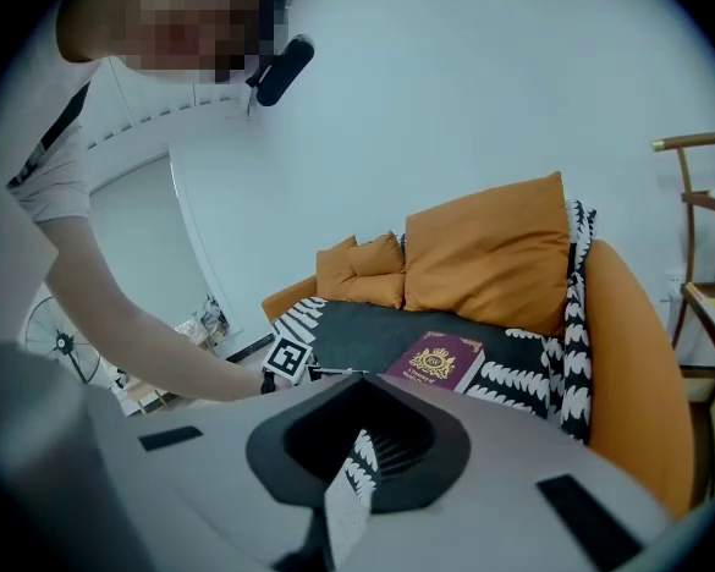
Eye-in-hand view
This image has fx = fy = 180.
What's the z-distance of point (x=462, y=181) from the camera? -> 567 millimeters
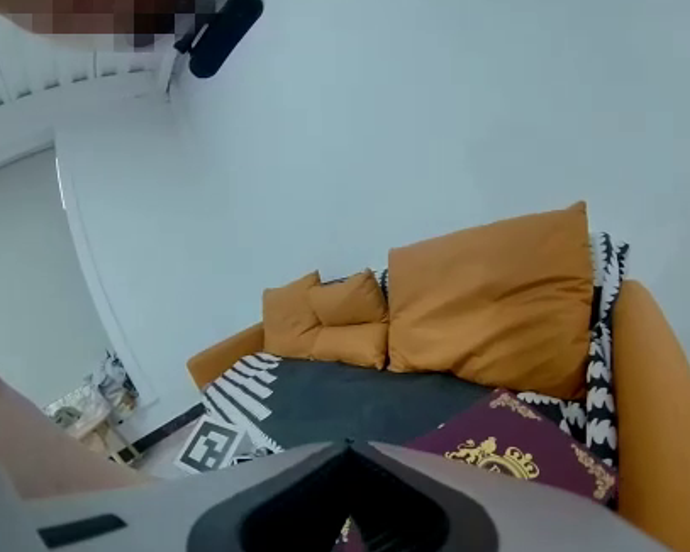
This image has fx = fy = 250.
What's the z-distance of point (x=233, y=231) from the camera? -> 1775 millimeters
